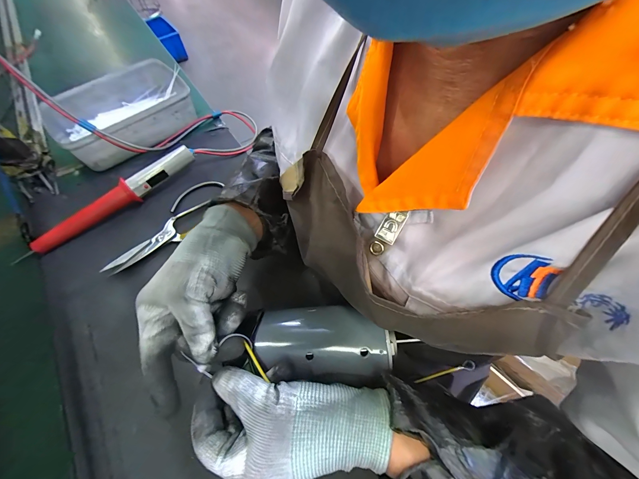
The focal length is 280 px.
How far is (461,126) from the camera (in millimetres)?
128

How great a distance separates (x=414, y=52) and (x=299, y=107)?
0.10 meters

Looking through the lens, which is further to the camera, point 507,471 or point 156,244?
point 156,244

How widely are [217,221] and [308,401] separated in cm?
16.7

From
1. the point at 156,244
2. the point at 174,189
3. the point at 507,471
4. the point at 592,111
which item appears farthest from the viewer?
the point at 174,189

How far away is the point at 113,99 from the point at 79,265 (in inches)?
13.60

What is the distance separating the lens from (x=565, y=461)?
0.17 metres

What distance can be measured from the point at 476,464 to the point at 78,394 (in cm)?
38.8

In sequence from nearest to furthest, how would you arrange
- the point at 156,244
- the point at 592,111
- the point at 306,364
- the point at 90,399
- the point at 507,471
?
the point at 592,111 < the point at 507,471 < the point at 306,364 < the point at 90,399 < the point at 156,244

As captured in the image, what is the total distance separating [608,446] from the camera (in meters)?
0.16

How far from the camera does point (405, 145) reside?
0.17m

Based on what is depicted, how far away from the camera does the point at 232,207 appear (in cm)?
26.6

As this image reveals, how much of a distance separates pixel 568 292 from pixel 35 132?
81.6cm

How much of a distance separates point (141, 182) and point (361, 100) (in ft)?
1.27

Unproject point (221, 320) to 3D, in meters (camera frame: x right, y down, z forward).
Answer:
(-0.085, 0.070, 0.240)

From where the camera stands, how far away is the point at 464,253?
5.72 inches

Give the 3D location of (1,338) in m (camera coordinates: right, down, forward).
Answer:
(-0.472, 0.146, 0.410)

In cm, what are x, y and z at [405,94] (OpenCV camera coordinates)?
(5.0, -8.5, 16.1)

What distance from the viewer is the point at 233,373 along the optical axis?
0.711ft

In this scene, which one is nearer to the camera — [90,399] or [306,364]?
[306,364]

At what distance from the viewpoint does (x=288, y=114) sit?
0.23 meters

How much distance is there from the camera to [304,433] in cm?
17.7

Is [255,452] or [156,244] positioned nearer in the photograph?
[255,452]
